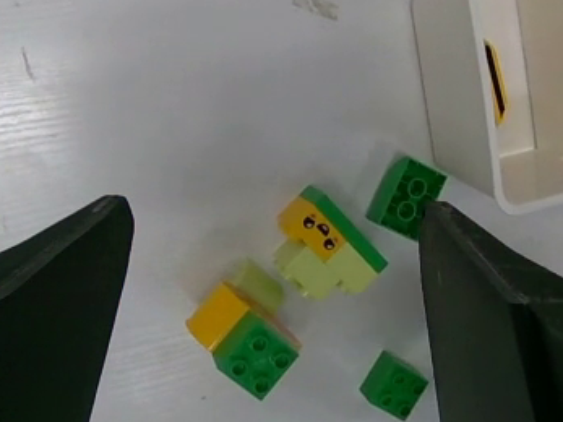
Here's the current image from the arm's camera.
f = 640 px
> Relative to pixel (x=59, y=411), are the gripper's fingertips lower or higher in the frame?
Higher.
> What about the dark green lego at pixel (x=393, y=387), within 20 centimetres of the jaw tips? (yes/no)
No
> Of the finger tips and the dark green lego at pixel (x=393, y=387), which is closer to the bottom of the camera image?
The dark green lego at pixel (x=393, y=387).
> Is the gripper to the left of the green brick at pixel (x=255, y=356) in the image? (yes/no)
No
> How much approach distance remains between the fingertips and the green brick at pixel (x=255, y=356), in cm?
4.2 centimetres forward.
